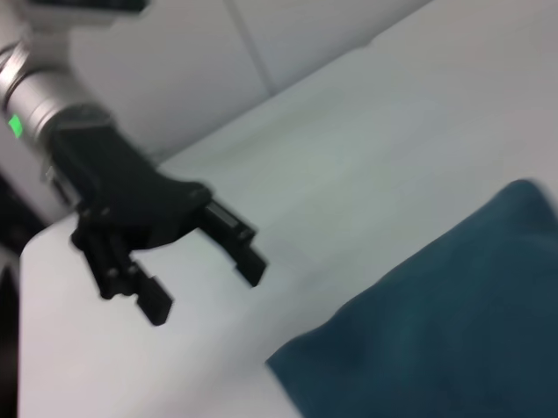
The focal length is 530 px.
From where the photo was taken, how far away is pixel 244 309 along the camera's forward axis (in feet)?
1.49

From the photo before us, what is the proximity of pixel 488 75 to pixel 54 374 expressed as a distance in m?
0.54

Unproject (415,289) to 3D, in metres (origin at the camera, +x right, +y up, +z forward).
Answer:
(0.100, -0.059, 0.390)

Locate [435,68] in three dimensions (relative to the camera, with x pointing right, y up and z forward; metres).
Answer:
(0.194, 0.174, 0.663)

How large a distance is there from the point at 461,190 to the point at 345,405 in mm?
216

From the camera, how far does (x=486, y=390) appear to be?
1.015ft

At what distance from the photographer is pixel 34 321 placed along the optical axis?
0.59 meters

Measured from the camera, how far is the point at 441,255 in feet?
1.33

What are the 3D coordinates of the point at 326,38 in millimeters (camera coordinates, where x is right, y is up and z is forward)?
(73, 263, 822)

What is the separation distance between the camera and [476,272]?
0.38m

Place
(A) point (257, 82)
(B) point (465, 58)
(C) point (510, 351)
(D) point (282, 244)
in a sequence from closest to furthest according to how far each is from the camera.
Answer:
(C) point (510, 351) < (D) point (282, 244) < (B) point (465, 58) < (A) point (257, 82)

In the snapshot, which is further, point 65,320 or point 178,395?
point 65,320

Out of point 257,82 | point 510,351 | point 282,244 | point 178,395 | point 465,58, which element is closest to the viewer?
point 510,351

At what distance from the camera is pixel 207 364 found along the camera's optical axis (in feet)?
1.38

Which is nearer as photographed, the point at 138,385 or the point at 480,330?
the point at 480,330

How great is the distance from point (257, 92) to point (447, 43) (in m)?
0.28

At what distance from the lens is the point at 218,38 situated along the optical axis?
0.76 metres

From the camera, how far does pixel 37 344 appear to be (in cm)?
54.9

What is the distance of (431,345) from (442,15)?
0.60 m

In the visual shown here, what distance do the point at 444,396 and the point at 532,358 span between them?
0.06m

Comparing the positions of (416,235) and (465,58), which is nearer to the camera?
(416,235)

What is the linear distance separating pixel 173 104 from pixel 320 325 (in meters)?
0.48

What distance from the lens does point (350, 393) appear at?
343 millimetres
